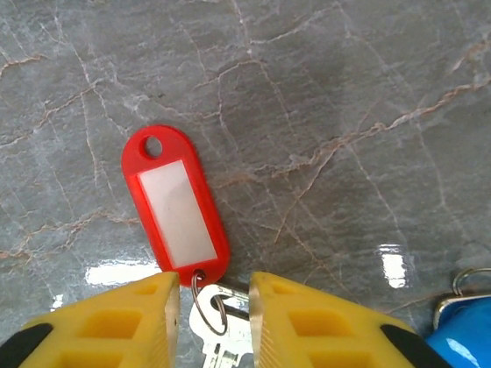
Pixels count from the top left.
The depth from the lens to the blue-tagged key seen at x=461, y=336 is 9 cm.
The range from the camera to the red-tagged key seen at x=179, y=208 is 10 cm.
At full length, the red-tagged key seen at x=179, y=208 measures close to 5 cm.
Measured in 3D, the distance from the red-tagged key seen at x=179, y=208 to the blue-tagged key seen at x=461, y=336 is 8 cm.
